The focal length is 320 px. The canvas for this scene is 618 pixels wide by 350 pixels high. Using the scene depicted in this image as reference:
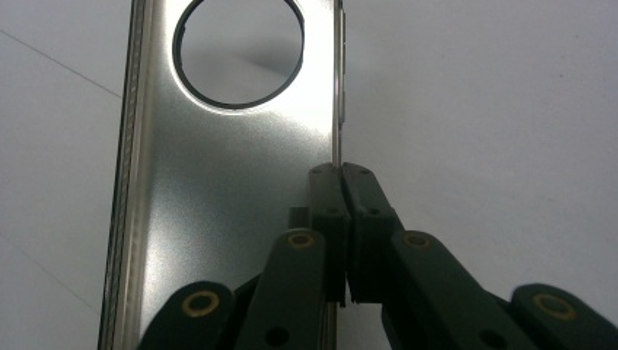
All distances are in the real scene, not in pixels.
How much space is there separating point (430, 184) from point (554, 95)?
0.229 ft

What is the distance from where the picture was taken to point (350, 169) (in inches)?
4.10

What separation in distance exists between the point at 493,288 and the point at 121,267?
0.446 ft

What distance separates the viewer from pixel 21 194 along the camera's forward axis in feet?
0.551

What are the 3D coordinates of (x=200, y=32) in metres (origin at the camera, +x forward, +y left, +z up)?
(0.178, 0.060, 0.081)

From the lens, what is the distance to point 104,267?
0.151 m

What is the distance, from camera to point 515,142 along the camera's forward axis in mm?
139

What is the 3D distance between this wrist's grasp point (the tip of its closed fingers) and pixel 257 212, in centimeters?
2.7

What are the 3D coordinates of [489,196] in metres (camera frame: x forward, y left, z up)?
(0.135, -0.078, -0.009)

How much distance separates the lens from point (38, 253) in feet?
0.518

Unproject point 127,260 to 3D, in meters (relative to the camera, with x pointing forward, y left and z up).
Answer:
(0.098, 0.056, -0.026)

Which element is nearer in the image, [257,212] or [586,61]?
[257,212]

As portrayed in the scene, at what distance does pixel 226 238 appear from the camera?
3.97 inches

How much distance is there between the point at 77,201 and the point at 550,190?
0.223m

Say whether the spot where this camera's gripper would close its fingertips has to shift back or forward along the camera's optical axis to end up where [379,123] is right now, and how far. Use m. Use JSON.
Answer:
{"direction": "forward", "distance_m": 0.037}

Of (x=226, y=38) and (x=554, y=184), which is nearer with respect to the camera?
(x=554, y=184)

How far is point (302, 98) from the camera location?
110 mm

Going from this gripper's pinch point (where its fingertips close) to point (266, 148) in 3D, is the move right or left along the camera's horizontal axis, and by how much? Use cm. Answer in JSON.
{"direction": "left", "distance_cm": 2.3}

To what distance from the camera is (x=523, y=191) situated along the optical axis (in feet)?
0.437

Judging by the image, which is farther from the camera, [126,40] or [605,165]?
[126,40]

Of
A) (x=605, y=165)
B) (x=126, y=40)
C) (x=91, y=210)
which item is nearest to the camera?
(x=605, y=165)

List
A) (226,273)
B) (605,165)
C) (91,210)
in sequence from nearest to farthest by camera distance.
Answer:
(226,273) → (605,165) → (91,210)

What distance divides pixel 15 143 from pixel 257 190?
0.547ft

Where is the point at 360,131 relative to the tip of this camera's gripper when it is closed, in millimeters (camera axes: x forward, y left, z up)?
(37, -16, 29)

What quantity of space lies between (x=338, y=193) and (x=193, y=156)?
0.169 ft

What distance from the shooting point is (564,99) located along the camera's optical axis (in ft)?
0.460

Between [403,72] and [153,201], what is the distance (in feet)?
0.409
